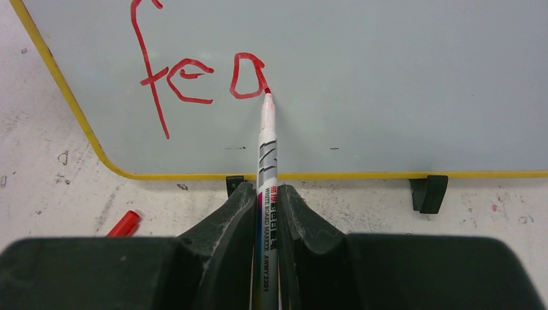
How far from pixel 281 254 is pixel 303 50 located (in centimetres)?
10.7

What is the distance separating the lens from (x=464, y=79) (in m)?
0.16

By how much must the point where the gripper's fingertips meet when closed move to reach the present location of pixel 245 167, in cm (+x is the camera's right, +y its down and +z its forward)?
(-1.6, -0.9, 5.6)

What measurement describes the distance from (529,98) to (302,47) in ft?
0.45

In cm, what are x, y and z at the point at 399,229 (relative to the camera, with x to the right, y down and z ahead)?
(9.9, 5.8, 21.6)

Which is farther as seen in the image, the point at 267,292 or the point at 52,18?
the point at 52,18

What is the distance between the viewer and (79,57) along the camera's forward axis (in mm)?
157

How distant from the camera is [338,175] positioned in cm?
20.7

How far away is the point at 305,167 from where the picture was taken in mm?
203

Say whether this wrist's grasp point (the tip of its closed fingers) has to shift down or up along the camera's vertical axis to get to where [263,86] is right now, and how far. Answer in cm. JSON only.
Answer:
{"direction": "up", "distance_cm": 5.8}

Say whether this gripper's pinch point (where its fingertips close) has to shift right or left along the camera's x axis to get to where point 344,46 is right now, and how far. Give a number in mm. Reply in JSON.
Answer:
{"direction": "right", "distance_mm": 42}

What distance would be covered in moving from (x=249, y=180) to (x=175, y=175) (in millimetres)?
57

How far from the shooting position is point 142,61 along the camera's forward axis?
15.8 cm

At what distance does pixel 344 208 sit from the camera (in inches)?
8.82

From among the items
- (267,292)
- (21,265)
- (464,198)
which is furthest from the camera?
(464,198)

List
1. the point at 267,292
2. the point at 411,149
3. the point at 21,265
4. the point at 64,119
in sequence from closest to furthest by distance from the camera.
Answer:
1. the point at 21,265
2. the point at 267,292
3. the point at 411,149
4. the point at 64,119

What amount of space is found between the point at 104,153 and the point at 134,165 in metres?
0.02

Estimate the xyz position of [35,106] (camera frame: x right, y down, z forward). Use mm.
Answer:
(-238, -48, 279)

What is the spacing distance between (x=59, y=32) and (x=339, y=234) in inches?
6.85

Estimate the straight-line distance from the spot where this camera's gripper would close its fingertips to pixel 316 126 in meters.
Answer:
0.06

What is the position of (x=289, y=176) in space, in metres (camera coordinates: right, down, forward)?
(0.013, 0.016, 0.210)

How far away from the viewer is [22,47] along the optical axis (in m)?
0.30

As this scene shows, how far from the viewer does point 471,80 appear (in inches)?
6.23

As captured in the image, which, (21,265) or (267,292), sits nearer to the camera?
(21,265)

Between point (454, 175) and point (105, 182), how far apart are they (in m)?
0.28

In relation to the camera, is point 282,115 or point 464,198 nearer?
point 282,115

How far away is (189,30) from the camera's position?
148 millimetres
